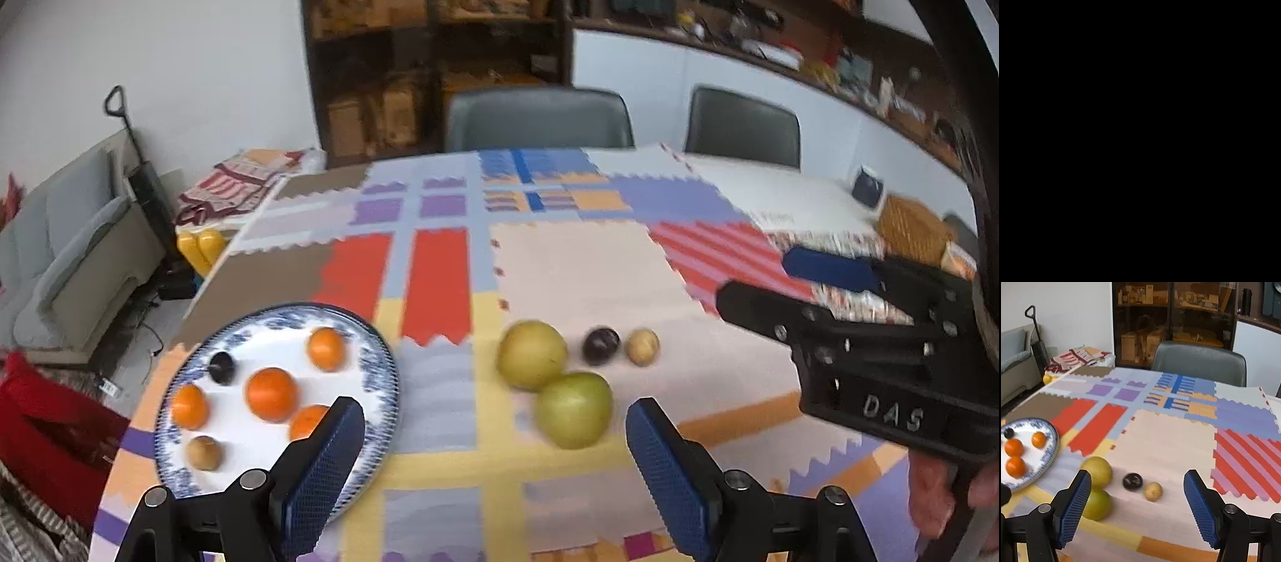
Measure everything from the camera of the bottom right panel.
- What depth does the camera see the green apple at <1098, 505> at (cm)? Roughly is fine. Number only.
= 20
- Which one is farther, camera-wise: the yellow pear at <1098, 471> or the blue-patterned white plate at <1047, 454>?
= blue-patterned white plate
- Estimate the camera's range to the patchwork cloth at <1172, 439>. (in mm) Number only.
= 355
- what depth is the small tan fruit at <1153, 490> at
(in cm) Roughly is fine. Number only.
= 24
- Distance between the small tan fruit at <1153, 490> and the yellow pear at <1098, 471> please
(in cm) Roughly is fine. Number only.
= 8
